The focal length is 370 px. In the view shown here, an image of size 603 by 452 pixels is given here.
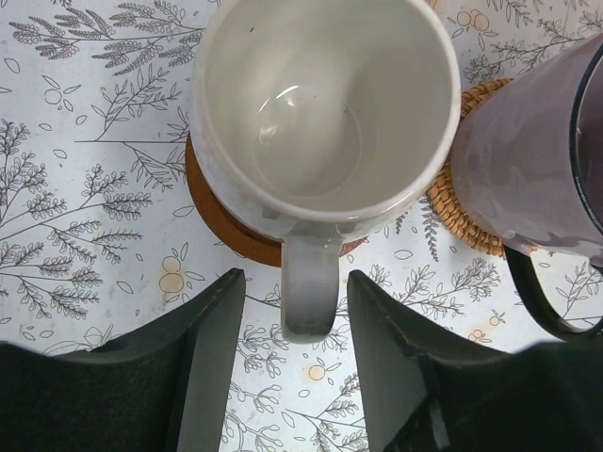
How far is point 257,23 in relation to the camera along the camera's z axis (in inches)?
4.50

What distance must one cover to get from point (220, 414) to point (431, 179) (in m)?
0.094

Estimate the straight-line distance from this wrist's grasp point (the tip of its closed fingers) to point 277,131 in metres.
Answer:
0.065

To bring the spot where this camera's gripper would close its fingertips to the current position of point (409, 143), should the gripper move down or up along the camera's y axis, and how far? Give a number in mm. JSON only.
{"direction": "up", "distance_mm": 48}

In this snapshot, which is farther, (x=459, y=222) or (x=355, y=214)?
(x=459, y=222)

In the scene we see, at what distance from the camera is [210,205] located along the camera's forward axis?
0.600 ft

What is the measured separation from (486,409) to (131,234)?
0.609 ft

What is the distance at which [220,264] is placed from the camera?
0.196 m

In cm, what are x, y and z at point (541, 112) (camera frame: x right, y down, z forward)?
(8.2, -4.1, 12.6)

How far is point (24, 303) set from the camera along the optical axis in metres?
0.187

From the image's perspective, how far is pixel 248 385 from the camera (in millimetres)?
200

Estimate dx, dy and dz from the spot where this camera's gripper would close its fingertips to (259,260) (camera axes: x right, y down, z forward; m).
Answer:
(-0.019, -0.004, 0.041)

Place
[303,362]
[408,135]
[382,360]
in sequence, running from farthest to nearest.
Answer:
[303,362] > [408,135] > [382,360]

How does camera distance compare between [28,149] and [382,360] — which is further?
[28,149]

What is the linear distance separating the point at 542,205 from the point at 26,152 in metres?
0.236

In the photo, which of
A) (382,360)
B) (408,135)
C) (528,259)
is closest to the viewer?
(382,360)

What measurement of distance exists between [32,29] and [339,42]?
0.161 m

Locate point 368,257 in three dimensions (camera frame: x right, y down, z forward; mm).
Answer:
(36, 15, 203)

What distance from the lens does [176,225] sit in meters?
0.193

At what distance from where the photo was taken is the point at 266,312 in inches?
7.84

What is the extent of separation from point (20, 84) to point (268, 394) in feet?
0.678

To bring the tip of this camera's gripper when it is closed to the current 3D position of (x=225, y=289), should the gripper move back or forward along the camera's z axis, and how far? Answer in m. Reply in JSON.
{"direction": "back", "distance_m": 0.031}

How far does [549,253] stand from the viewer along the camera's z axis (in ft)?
0.701

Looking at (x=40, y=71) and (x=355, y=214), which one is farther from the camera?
(x=40, y=71)

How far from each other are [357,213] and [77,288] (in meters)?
0.162

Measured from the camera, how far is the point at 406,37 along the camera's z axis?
11.6 cm

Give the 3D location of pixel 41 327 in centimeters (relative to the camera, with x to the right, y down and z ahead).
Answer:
(-13.7, 5.0, 18.8)
